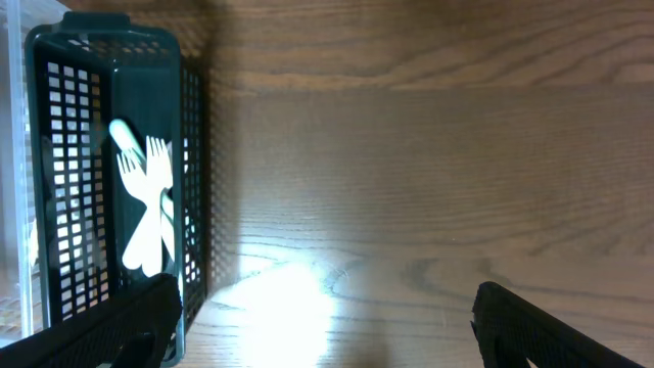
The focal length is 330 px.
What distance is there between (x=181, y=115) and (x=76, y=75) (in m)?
0.13

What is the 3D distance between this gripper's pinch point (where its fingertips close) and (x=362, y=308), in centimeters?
29.6

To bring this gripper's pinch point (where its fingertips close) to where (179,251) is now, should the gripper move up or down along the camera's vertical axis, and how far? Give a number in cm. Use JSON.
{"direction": "down", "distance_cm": 2.4}

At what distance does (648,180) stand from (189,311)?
1.575 ft

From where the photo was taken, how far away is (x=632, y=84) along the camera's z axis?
1.084ft

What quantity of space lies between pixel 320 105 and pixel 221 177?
132 mm

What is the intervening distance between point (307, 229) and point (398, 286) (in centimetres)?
11.8

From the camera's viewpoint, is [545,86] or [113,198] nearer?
[545,86]

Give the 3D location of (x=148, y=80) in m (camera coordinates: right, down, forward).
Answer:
(-0.186, -0.108, 0.349)

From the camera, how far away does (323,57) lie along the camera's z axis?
1.122ft

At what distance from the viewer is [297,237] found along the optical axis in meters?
0.36

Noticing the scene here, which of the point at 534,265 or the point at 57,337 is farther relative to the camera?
the point at 534,265

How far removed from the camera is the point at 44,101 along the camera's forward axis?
278mm

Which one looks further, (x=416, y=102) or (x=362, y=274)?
(x=362, y=274)

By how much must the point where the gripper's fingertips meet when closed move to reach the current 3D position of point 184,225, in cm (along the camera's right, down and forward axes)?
(-11.9, 0.2, 18.8)

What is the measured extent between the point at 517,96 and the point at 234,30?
0.30 meters

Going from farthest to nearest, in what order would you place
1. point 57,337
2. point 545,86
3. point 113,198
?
point 113,198, point 545,86, point 57,337

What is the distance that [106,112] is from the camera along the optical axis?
1.143ft

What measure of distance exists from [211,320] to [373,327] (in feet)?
0.61

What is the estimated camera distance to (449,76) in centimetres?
33.8

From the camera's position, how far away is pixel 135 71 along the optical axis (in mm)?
348

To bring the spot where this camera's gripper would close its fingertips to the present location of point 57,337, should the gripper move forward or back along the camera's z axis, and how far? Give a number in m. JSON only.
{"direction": "back", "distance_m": 0.033}

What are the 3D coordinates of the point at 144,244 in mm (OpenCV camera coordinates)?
(-195, 68, 359)

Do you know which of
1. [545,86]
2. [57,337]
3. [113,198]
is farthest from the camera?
[113,198]

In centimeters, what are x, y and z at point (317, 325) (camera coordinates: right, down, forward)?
(-0.8, 16.1, 37.3)

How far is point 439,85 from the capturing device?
0.34 meters

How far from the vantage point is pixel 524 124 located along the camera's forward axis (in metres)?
0.34
